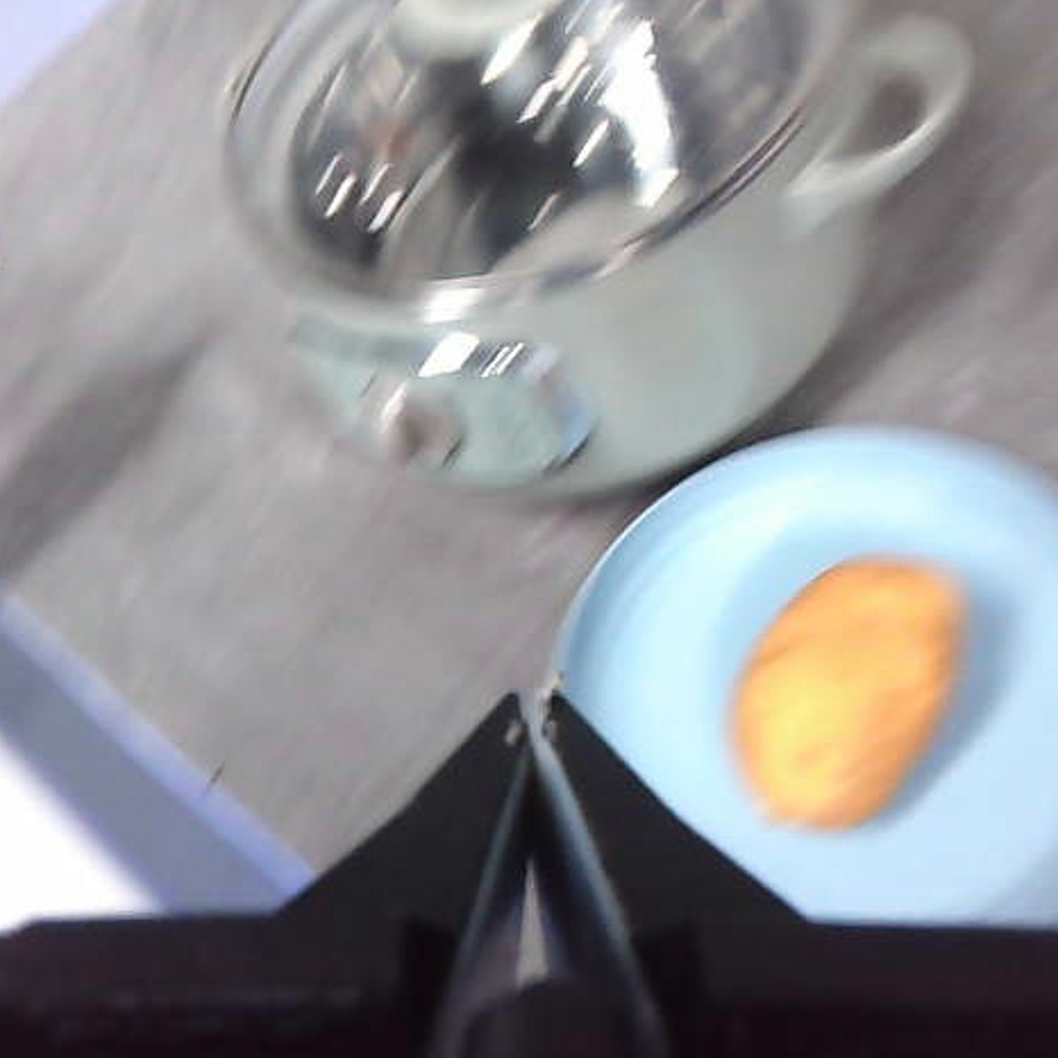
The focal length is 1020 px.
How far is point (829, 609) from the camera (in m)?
0.326
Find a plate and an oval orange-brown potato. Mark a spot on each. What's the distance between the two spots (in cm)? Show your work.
Plate: at (1027, 818), depth ≈ 32.9 cm
Oval orange-brown potato: at (845, 682), depth ≈ 31.0 cm
Difference in the image plane ≈ 7.8 cm
Depth difference = 32.9 − 31.0 = 1.9 cm
Straight-line distance = √(difference in the image plane² + depth difference²) = √(7.8² + 1.9²) = 8.0 cm
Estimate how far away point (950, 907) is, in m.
0.323
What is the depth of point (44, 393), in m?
0.592
